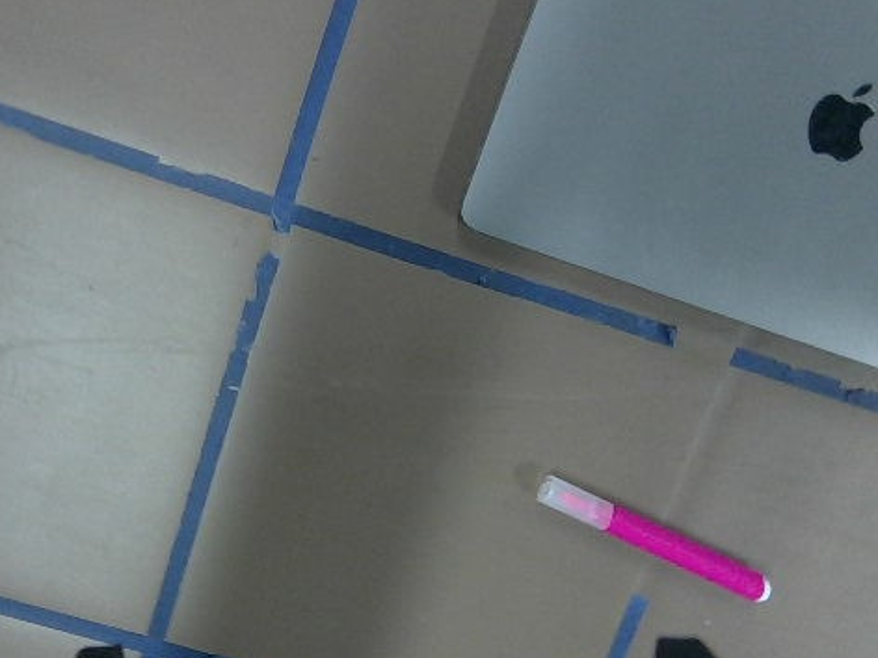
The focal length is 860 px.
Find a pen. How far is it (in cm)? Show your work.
Pixel: (653, 536)
Edges: (539, 485), (770, 593)
Apparent size = sqrt((770 - 539)^2 + (593 - 485)^2) = 255 px
Physical size ≈ 14.0 cm
Depth = focal length * physical size / apparent size = 860 * 14.0 / 255 = 47.2 cm
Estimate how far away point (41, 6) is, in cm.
39.7
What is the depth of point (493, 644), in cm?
46.5
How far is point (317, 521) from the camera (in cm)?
44.9
